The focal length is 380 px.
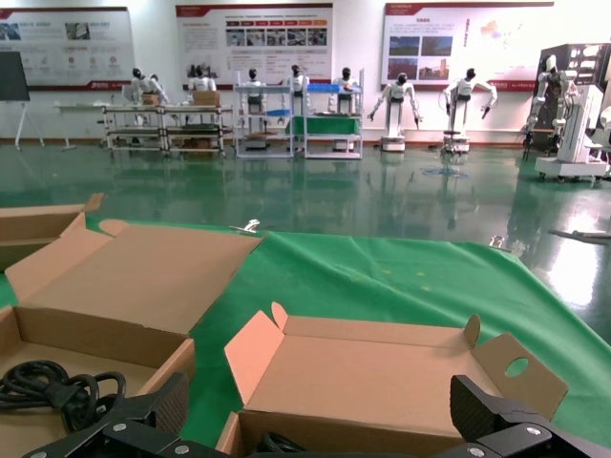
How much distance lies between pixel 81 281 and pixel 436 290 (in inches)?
20.35

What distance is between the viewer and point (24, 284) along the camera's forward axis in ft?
1.529

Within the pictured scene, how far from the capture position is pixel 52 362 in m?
0.412

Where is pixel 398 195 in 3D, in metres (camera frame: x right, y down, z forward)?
(0.847, -0.329, 3.479)

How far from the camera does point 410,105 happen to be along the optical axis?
525.3cm

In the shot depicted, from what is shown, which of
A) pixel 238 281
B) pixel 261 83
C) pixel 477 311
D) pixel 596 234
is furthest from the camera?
pixel 261 83

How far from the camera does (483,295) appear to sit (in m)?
0.585

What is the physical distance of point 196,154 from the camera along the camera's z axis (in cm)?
537.3

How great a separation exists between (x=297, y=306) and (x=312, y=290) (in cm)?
5.1

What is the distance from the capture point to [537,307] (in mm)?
542

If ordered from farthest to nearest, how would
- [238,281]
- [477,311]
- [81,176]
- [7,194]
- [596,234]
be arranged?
[81,176] → [7,194] → [596,234] → [238,281] → [477,311]

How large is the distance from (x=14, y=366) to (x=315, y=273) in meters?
0.418

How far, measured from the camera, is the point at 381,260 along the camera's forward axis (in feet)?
2.298

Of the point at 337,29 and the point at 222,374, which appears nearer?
the point at 222,374

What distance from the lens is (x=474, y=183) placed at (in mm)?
3811

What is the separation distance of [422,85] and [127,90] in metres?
4.372

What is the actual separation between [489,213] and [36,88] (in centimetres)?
675.1

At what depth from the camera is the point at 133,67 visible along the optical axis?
5725 mm

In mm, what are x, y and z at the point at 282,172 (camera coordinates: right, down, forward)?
(-295, -682, 4386)

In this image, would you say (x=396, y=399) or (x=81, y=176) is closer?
(x=396, y=399)

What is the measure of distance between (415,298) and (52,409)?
468 mm

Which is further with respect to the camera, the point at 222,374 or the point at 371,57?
the point at 371,57

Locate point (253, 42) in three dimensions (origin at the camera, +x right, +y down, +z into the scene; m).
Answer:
(-0.798, -2.786, 5.504)
